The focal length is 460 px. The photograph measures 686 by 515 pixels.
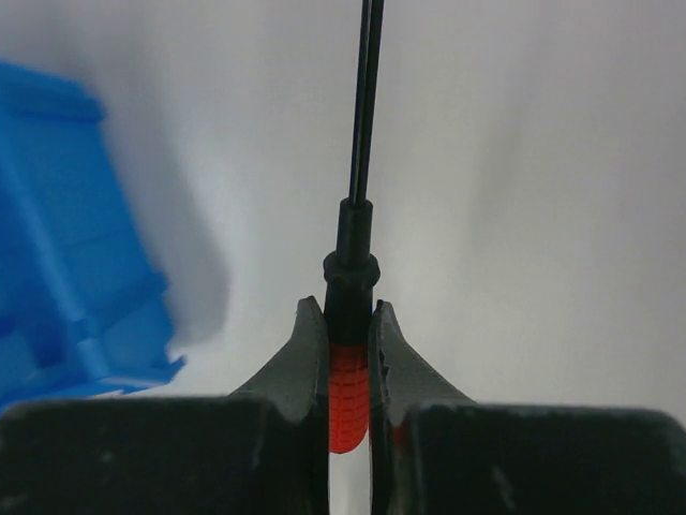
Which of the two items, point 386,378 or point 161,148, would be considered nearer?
point 386,378

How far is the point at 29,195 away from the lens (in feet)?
0.85

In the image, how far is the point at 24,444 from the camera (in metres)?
0.03

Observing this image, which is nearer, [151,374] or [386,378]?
[386,378]

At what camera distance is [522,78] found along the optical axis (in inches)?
13.04

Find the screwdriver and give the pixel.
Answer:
[347,381]

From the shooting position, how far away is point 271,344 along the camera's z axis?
0.39 m

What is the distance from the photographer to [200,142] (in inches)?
13.92

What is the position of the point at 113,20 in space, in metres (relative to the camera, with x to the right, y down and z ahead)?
(-0.166, -0.171, 0.338)

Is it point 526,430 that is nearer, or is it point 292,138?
point 526,430

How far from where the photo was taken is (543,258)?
35.9 centimetres

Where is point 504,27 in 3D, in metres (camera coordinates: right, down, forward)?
(0.115, -0.164, 0.325)

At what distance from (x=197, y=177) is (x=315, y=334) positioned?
0.28 meters

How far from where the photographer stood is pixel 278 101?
344 mm

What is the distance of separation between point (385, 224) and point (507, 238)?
96mm

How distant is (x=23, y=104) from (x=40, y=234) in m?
0.08

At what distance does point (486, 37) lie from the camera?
12.86 inches

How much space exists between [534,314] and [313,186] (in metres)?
0.20
